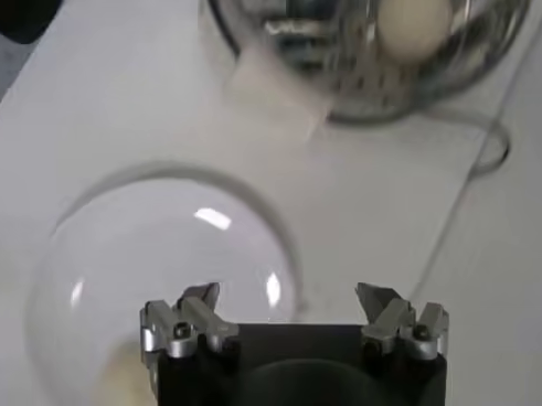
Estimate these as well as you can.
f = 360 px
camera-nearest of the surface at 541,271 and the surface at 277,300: surface at 277,300
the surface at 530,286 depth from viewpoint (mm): 588
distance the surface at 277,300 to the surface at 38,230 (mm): 303
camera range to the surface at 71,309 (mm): 424
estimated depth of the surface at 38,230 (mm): 421
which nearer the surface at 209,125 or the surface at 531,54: surface at 209,125
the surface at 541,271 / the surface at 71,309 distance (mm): 705
